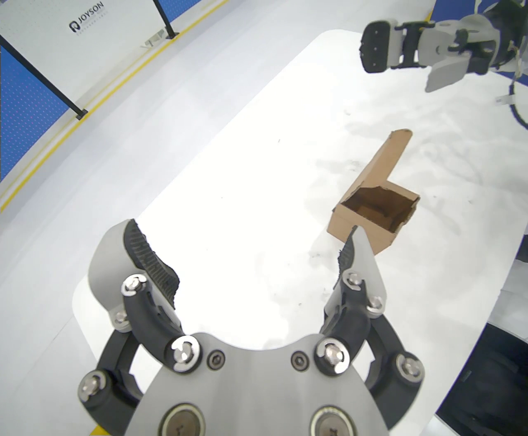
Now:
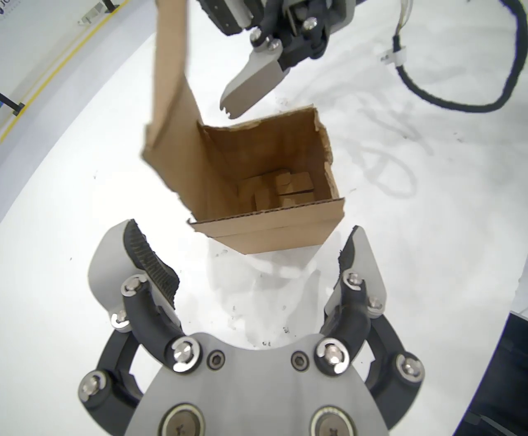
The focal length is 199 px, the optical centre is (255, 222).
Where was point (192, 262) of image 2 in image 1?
[294, 260]
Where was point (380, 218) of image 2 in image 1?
[415, 245]
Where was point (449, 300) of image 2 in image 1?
[454, 297]
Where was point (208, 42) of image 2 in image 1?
[298, 112]
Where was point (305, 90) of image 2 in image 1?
[369, 158]
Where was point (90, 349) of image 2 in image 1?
[222, 309]
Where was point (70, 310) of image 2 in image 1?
[206, 282]
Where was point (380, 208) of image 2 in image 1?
[415, 239]
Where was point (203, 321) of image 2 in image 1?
[303, 296]
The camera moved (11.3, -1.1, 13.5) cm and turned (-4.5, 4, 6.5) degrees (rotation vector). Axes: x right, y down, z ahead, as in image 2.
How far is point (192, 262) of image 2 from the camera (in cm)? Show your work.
Same point in image 1: (294, 260)
Lens distortion: small
Corrected for the turn = (294, 260) rotated by (4.5, -4, -6.5) degrees = (282, 240)
Parallax in x = 282 - 192 = 90 px
Pixels from centre = 282 - 255 = 27 px
Depth = (focal length · move right - pixels from centre · move ahead) / parallax = (199 · 11.3 - 27 · 13.5) / 90 = (2248.7 - 364.5) / 90 = 1884.2 / 90 = 20.9 cm
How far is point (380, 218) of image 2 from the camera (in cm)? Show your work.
Same point in image 1: (415, 245)
Lens distortion: too large to triangulate
Estimated depth ≈ 18.3 cm
